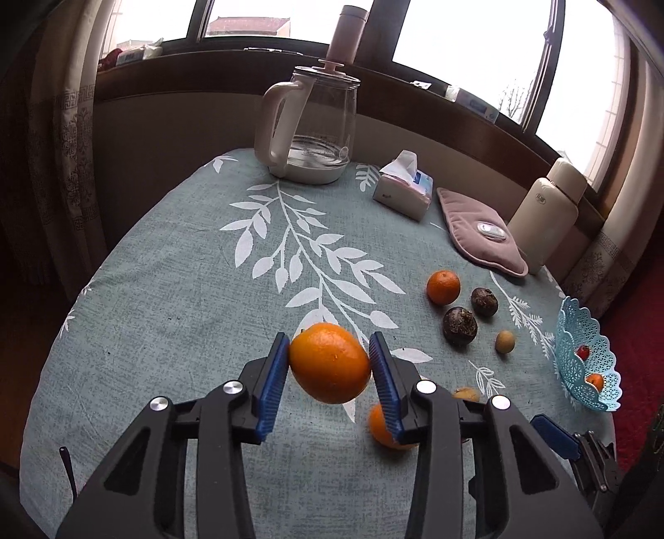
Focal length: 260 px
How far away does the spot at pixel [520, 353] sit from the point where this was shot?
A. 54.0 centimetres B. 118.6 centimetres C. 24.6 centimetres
C.
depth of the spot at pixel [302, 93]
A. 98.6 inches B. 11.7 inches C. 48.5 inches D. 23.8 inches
B.
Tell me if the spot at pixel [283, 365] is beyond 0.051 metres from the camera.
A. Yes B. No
A.
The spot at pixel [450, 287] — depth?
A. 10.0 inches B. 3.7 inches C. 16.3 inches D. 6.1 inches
A.
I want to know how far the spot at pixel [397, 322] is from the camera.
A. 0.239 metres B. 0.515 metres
A.
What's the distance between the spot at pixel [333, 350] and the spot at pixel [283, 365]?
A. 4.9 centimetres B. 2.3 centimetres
B.
